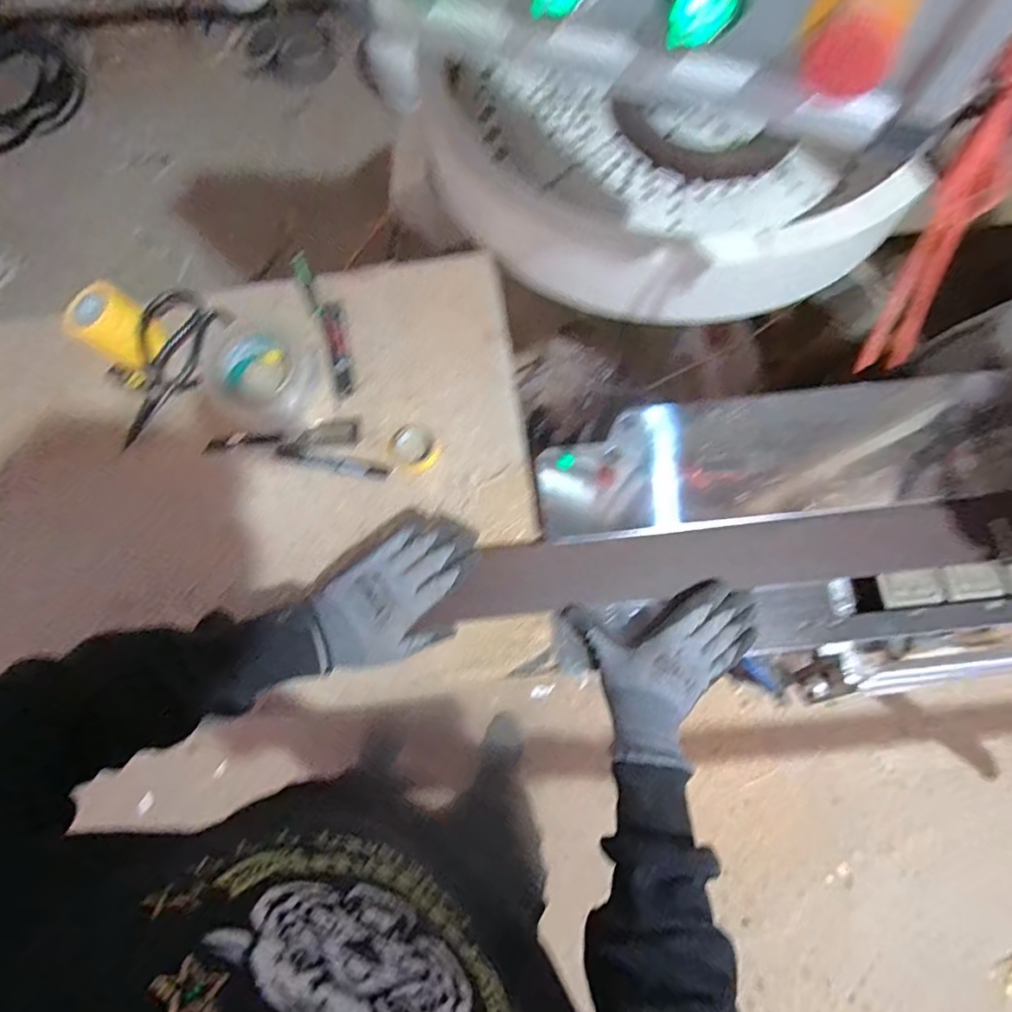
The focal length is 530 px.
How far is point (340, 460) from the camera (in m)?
0.593
